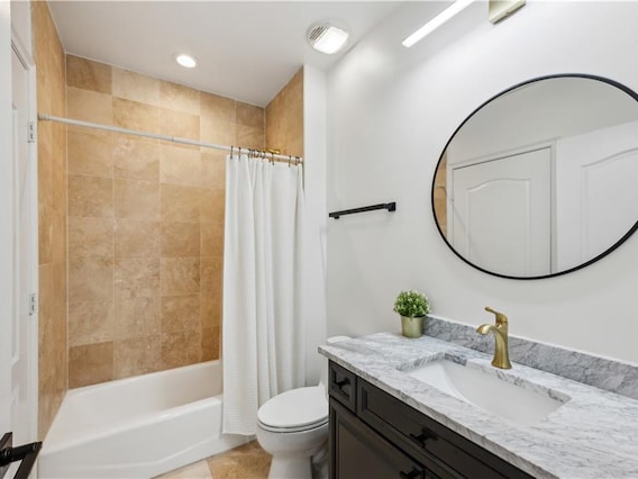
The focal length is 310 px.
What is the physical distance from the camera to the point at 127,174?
2.28m

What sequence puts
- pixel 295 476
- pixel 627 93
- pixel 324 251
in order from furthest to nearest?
pixel 324 251
pixel 295 476
pixel 627 93

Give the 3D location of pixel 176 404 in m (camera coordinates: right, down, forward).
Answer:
(-1.08, 1.25, 2.36)

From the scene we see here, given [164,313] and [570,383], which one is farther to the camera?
[164,313]

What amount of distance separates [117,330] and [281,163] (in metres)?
1.69

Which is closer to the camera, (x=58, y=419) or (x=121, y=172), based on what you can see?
(x=58, y=419)

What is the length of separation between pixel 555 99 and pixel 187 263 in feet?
8.08

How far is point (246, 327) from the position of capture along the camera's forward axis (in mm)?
1961

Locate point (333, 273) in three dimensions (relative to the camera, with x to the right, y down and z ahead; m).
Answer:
(0.10, 0.24, 2.18)

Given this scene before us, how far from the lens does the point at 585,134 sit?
1.01 m

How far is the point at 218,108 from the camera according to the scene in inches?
104

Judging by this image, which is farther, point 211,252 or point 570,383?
point 211,252

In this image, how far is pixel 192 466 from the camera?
1842mm

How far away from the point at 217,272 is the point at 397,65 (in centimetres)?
201

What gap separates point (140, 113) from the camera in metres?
2.34

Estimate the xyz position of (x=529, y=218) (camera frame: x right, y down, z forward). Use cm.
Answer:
(79, -8, 115)

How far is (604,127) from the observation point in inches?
38.4

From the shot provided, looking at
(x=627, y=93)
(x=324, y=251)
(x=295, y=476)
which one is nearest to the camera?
(x=627, y=93)

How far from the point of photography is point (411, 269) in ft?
5.25

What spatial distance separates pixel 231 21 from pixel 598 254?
6.84 ft

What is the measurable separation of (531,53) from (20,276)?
7.39ft

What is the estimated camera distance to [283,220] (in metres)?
2.12

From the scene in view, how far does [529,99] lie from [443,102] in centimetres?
39
